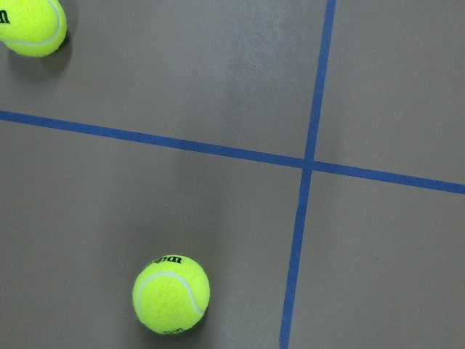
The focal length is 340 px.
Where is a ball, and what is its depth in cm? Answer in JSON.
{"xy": [171, 289], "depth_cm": 28.4}
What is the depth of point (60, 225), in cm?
35.1
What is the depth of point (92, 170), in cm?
35.6
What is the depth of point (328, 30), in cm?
36.9
